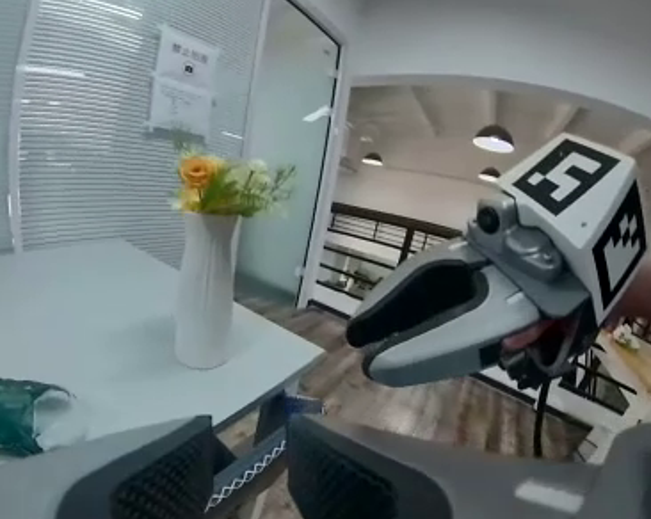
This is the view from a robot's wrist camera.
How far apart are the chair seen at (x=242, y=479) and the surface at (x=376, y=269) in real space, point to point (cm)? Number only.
239.2

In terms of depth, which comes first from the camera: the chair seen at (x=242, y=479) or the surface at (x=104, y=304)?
chair seen at (x=242, y=479)

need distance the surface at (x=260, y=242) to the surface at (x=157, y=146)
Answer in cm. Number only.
112.3

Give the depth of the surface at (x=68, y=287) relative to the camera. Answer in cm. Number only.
46.3

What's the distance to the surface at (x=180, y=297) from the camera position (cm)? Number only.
33.4

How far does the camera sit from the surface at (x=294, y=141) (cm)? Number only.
192.6

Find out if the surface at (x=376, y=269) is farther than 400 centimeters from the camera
no

